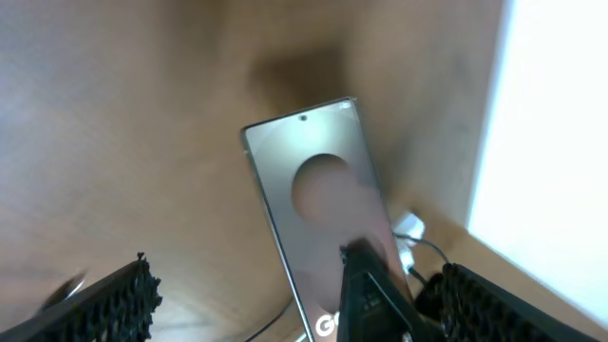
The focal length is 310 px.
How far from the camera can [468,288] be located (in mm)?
87

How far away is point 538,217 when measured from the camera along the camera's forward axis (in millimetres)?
632

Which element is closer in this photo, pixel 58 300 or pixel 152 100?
pixel 152 100

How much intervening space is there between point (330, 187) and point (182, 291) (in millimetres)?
210

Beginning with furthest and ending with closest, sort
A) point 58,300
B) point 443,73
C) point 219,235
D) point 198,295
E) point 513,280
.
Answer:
point 513,280
point 443,73
point 198,295
point 219,235
point 58,300

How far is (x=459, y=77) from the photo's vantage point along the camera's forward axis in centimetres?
40.2

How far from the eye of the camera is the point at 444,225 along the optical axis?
29.55 inches

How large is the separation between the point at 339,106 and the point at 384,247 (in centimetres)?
9.3

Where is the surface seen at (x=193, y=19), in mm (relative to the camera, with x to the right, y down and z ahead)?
(-66, -88, 178)

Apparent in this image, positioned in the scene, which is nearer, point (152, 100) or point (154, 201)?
point (152, 100)

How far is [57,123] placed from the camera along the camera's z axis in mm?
166

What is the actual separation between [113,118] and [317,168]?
124 millimetres

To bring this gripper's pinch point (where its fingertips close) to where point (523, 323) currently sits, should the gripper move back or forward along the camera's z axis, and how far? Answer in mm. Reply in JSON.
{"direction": "back", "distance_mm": 30}

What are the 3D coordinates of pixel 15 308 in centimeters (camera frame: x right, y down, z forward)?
(-19.8, 9.3, 20.9)

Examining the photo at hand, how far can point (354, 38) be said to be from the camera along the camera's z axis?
259mm

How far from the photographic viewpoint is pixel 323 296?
19.1cm

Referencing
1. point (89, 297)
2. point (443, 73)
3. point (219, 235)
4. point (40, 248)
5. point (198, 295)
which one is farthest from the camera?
point (443, 73)

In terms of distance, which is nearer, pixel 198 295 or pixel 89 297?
pixel 89 297

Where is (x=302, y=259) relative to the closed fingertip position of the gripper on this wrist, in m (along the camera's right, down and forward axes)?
(-0.001, 0.019, 0.090)

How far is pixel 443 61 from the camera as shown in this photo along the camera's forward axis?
35.9 cm

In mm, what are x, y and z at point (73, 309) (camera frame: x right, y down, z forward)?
(-50, 29, 65)

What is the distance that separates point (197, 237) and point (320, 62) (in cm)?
18.4

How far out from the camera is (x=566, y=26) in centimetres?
35.2

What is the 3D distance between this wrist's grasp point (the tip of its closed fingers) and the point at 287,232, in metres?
0.09

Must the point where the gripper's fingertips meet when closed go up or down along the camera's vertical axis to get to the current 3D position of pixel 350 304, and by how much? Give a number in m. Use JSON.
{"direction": "down", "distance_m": 0.042}

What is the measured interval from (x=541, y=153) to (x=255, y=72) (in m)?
0.52

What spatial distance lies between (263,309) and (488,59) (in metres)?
0.46
